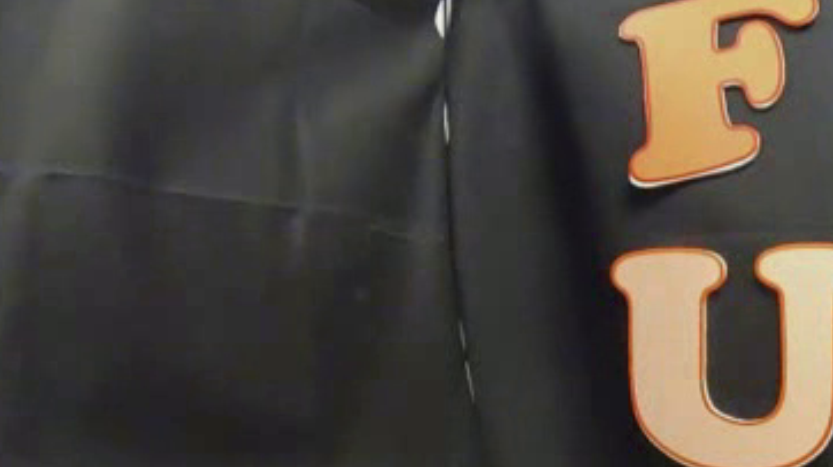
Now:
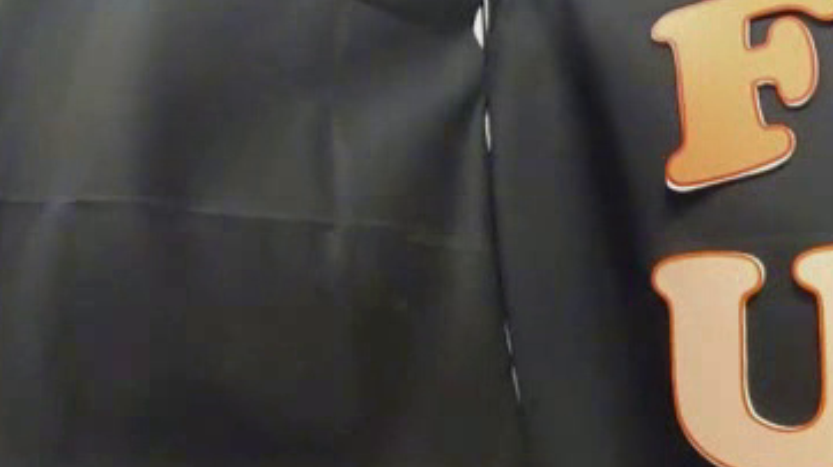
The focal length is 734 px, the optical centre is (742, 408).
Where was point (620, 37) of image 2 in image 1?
[585, 34]
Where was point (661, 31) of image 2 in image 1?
[629, 29]
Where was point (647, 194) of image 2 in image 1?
[609, 190]
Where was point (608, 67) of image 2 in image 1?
[572, 63]
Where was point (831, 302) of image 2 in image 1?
[793, 299]
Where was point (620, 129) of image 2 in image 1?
[582, 125]
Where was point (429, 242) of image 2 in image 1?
[388, 232]
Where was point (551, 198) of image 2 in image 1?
[509, 192]
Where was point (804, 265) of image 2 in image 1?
[767, 262]
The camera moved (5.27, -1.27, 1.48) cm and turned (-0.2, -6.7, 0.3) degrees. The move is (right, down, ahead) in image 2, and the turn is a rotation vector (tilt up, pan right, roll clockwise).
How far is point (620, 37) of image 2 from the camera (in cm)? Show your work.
Same point in image 1: (585, 34)
Lens distortion: too large to triangulate
Depth ≈ 90.0 cm
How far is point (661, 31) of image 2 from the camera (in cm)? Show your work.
Same point in image 1: (629, 29)
Lens distortion: too large to triangulate
Depth ≈ 87.1 cm
